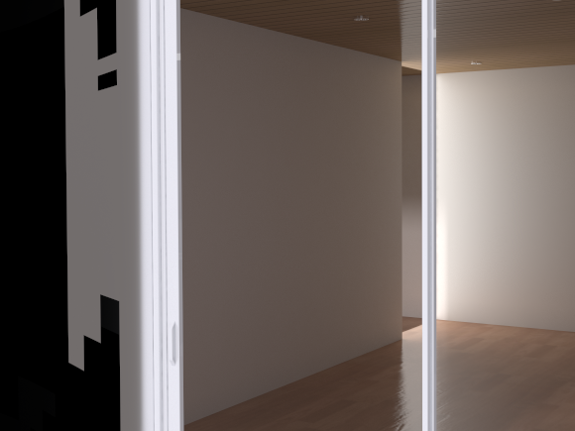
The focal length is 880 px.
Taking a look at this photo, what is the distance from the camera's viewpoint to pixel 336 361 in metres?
7.49

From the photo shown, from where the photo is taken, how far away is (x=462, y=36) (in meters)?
6.85

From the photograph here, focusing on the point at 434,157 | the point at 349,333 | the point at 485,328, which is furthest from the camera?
the point at 485,328

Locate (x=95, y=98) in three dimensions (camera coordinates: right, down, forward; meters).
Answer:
(-0.79, -0.48, 3.60)

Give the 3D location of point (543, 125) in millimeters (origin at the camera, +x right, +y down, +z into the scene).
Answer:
(2629, -926, 8975)

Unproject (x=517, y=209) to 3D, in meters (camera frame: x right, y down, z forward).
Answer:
(2.40, -0.06, 9.17)

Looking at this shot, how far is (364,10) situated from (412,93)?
4107mm

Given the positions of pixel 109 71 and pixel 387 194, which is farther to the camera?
pixel 387 194

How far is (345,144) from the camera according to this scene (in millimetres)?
7541

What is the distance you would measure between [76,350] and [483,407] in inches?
133

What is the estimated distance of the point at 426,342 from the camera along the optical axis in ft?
9.51

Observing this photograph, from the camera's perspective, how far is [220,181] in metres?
6.03

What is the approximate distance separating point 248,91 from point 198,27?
0.69 meters

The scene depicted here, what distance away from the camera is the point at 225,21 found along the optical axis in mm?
6029

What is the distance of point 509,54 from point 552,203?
1.79 metres

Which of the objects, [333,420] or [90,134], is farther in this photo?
[333,420]

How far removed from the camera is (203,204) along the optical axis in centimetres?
588

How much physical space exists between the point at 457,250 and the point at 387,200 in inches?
65.2

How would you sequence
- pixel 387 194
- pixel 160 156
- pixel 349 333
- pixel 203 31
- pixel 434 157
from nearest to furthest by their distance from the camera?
pixel 434 157
pixel 160 156
pixel 203 31
pixel 349 333
pixel 387 194

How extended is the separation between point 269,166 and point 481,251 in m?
3.69

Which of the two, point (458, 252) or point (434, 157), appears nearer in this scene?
point (434, 157)

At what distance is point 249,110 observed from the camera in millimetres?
6301

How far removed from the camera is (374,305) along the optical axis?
26.5ft
